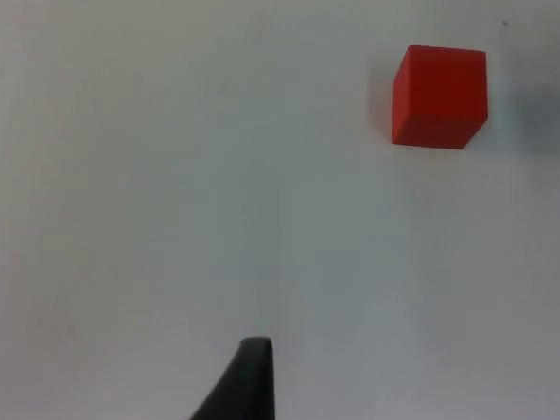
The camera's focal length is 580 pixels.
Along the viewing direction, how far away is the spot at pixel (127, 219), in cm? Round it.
37 cm, roughly.

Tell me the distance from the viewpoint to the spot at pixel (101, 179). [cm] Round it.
Maybe 38 cm.

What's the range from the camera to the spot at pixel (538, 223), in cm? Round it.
The camera is 38 cm from the spot at pixel (538, 223).

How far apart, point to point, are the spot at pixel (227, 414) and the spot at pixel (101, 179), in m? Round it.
Estimated: 0.32 m.

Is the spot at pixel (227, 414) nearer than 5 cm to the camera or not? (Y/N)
N.

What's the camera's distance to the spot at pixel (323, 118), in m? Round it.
The spot at pixel (323, 118) sits about 0.40 m away.

